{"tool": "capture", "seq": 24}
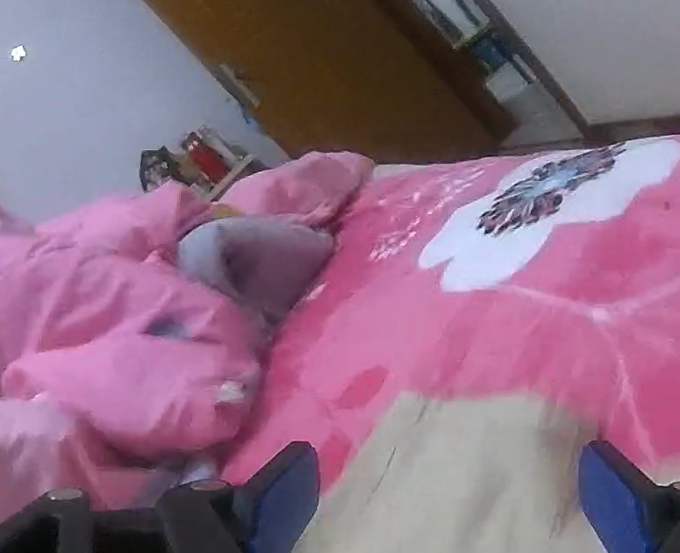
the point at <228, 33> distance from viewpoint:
2.19 m
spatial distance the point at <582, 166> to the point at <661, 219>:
0.15 m
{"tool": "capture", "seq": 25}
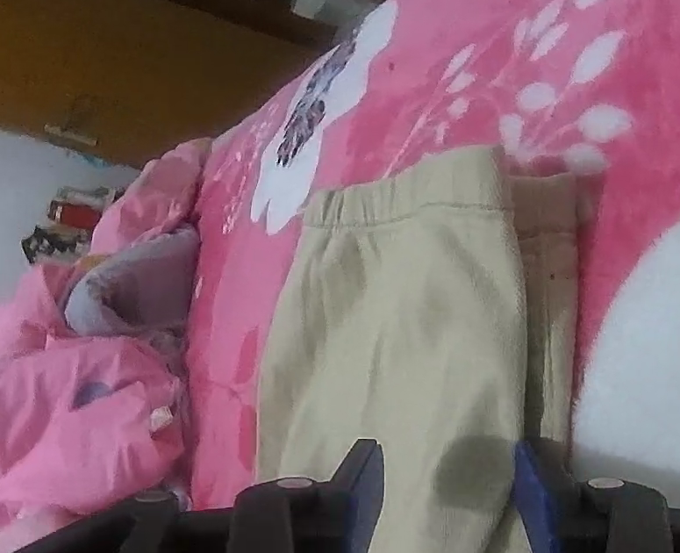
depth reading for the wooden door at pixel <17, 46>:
2.11 m
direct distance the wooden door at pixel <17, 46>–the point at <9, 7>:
0.22 m
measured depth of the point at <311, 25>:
2.59 m
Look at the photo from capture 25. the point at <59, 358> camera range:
0.71 m
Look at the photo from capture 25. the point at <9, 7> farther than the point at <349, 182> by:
1.79 m
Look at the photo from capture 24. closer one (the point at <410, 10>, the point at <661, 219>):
The point at <661, 219>
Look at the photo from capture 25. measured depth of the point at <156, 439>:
0.59 m
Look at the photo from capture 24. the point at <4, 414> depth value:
0.54 m
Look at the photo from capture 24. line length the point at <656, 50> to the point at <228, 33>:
1.45 m
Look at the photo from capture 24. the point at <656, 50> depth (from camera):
1.34 m
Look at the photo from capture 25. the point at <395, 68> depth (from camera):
0.35 m
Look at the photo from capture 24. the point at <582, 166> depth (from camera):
0.46 m
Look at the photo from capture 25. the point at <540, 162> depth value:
0.19 m
